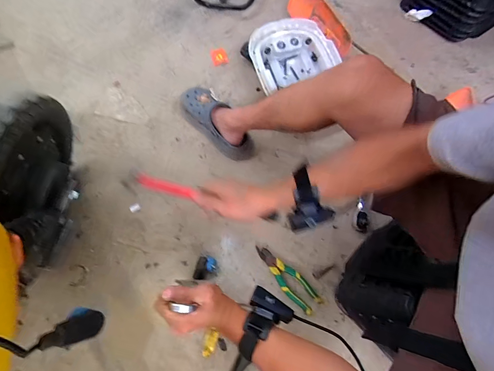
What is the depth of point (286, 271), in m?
0.678
